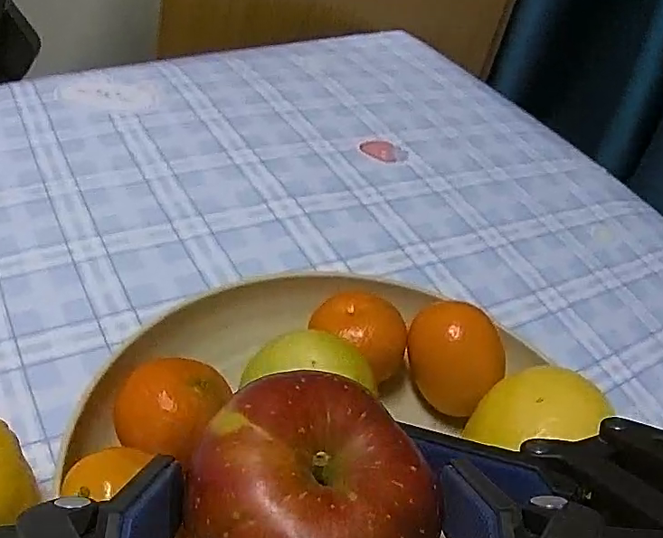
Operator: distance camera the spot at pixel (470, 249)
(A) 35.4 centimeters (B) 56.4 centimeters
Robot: (A)
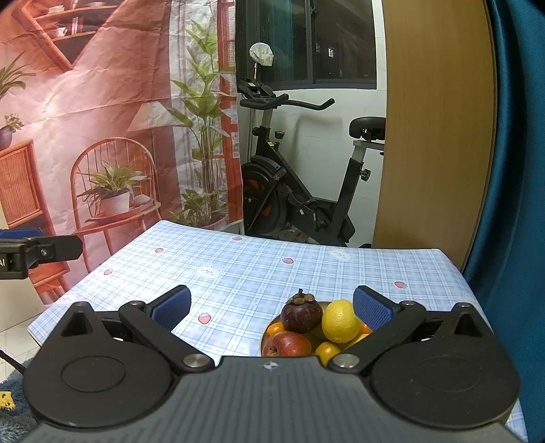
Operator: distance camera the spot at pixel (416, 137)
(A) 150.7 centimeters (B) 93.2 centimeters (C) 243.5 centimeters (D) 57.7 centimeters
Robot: (D)
